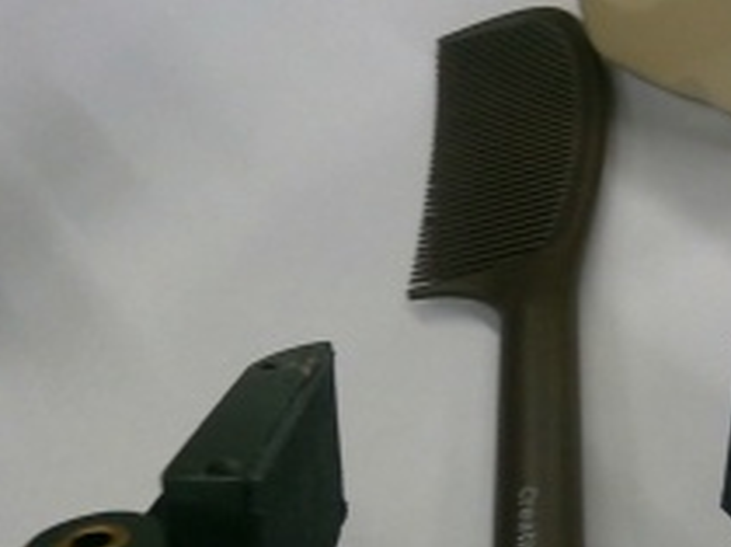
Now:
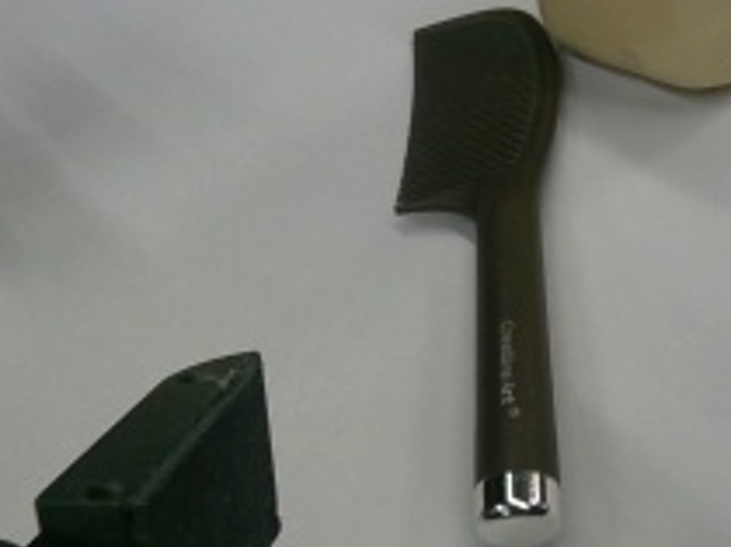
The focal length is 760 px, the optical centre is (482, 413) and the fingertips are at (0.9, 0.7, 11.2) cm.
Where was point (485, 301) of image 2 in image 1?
[507, 422]
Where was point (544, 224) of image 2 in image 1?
[582, 311]
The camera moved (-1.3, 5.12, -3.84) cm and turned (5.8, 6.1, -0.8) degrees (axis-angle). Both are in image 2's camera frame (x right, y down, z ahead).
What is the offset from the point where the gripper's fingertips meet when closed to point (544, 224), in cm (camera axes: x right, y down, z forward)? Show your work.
Same point in image 1: (582, 311)
Lens distortion: small
With the camera's turn undone = (582, 311) rotated by (-5.8, -6.1, 0.8) degrees = (501, 390)
Parallax in y = 390 - 224 = 166 px
Pixels from centre = 390 - 413 = -23 px
Depth = (focal length * move down - pixels from centre * move ahead) / parallax = (760 * 5.12 - (-23) * (-3.84)) / 166 = (3891.2 - 88.32) / 166 = 3802.88 / 166 = 22.9 cm
Right of the camera = (x - centre x) * depth / focal length = (544 - 482) * 22.9 / 760 = 1.9 cm
Down from the camera = (y - centre y) * depth / focal length = (224 - 413) * 22.9 / 760 = -5.7 cm
From the fingertips = (right, down, depth) - fingertips = (1.9, -5.7, 22.9) - (0.9, 0.7, 11.2) = (1.0, -6.4, 11.7) cm
Between the fingers? no
